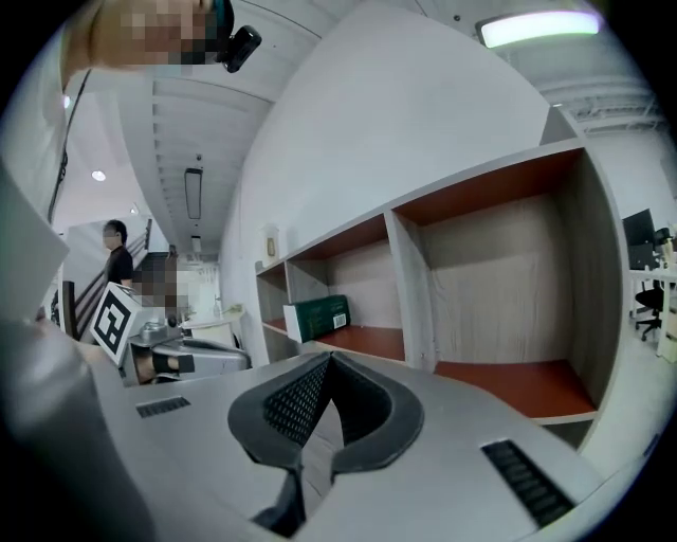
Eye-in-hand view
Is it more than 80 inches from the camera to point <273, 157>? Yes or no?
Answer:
No
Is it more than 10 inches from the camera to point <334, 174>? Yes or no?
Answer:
Yes
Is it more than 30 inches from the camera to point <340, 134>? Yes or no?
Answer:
No
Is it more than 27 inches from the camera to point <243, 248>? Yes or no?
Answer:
Yes
